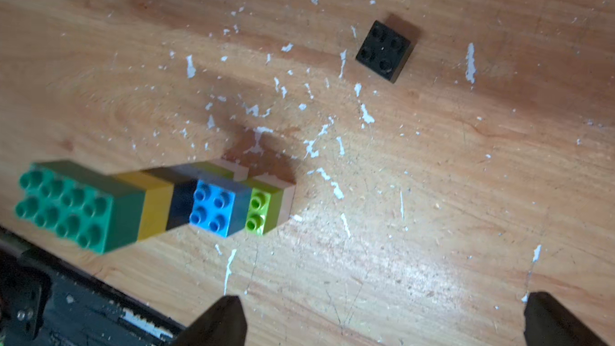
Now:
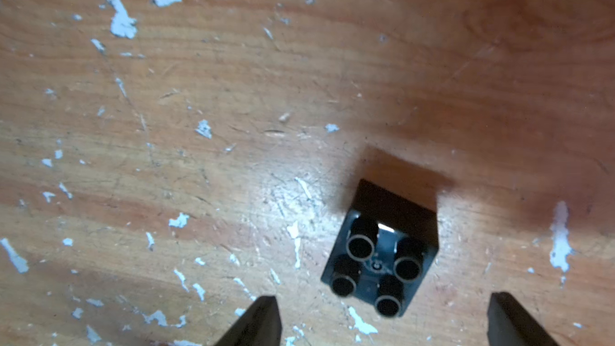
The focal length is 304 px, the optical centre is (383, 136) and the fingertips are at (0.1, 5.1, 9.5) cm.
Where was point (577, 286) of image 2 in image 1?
[479, 92]
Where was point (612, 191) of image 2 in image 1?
[493, 39]
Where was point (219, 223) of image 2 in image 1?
[307, 49]
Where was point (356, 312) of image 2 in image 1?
[365, 107]
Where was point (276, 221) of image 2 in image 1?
[335, 49]
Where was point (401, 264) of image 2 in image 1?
[382, 62]
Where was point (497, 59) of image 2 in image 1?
out of view
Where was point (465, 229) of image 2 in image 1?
[426, 56]
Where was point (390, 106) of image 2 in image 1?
out of view
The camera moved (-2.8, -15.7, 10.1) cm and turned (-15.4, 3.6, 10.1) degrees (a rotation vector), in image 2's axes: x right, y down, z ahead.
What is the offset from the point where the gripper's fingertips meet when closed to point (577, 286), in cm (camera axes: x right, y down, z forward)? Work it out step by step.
Match in image 1: (479, 92)
Lens distortion: small
With the camera's turn undone = (479, 92) rotated by (15.4, -3.6, -10.1) degrees = (448, -11)
Disparity in y = -11 - 286 = -297 px
Pixels from centre = -11 - 136 = -147 px
Depth = (focal length * move down - pixels from centre * move ahead) / disparity = (304 * (-15.7) - (-147) * 10.1) / (-297) = (-4772.8 - (-1484.7)) / (-297) = -3288.1 / (-297) = 11.1 cm
Right of the camera: about 7.1 cm
Down from the camera: about 5.1 cm
From the fingertips = (right, down, depth) - fingertips = (7.1, 5.1, 11.1) - (0.1, 5.1, 9.5) = (7.0, 0.0, 1.6) cm
Between the fingers? no
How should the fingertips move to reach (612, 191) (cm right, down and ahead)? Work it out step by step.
Match in image 1: (493, 39)
Lens distortion: small
With the camera's turn undone = (493, 39) rotated by (15.4, -3.6, -10.1) degrees = (457, -78)
Disparity in y = -78 - 191 = -269 px
Pixels from centre = -78 - 136 = -214 px
Depth = (focal length * move down - pixels from centre * move ahead) / disparity = (304 * (-15.7) - (-214) * 10.1) / (-269) = (-4772.8 - (-2161.4)) / (-269) = -2611.4 / (-269) = 9.7 cm
Right of the camera = (x - centre x) * depth / focal length = (612 - 383) * 9.7 / 304 = 7.3 cm
Down from the camera = (y - centre y) * depth / focal length = (191 - 136) * 9.7 / 304 = 1.8 cm
From the fingertips = (right, down, depth) - fingertips = (7.3, 1.8, 9.7) - (0.1, 5.1, 9.5) = (7.2, -3.3, 0.2) cm
Between the fingers? no
